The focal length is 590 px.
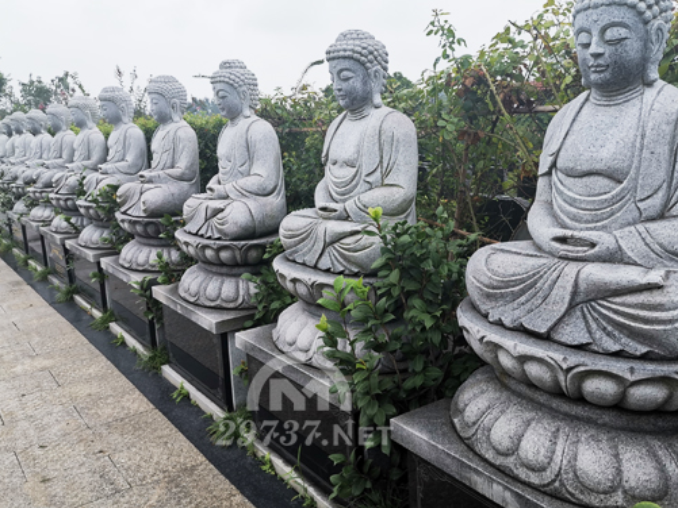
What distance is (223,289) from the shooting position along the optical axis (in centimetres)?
421

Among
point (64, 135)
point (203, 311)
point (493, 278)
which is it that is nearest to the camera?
point (493, 278)

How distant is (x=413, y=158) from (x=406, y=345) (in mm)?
1129

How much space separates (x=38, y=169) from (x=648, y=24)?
29.5 ft

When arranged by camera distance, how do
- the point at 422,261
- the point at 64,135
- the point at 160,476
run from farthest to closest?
the point at 64,135, the point at 160,476, the point at 422,261

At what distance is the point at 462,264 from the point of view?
9.89ft

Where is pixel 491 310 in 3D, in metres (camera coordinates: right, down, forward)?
(0.61, 0.22, 2.32)

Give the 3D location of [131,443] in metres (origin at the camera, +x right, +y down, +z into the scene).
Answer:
(-1.34, 1.23, 3.85)

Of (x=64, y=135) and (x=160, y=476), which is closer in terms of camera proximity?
(x=160, y=476)

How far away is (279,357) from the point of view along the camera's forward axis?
132 inches

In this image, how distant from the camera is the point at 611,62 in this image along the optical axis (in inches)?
85.0

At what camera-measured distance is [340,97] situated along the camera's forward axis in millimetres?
3452

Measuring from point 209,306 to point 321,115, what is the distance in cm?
268

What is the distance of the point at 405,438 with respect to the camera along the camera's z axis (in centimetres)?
251

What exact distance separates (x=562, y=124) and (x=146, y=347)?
416 centimetres

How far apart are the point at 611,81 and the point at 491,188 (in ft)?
9.56

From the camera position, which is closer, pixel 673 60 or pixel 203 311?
pixel 673 60

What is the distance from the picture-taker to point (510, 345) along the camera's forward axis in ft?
6.96

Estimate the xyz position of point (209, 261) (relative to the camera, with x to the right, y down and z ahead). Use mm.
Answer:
(-951, 54, 4330)

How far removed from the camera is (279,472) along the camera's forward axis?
3.49m

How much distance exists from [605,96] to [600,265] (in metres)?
0.71

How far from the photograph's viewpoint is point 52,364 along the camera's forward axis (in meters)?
5.25

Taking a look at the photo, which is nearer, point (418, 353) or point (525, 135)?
point (418, 353)
